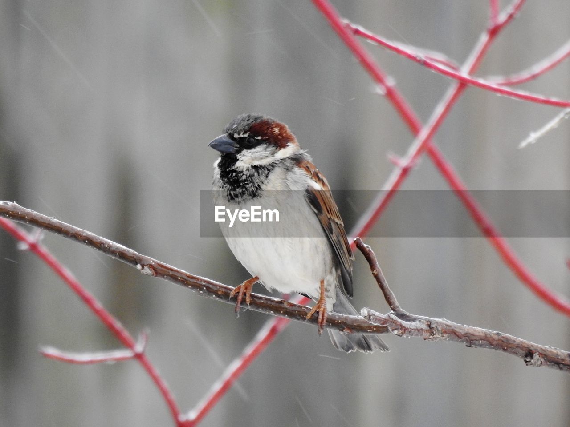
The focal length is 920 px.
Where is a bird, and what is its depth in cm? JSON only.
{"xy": [297, 228], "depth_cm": 46.6}
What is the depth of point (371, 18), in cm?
56.5
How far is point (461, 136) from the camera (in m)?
0.581
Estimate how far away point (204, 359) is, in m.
0.544
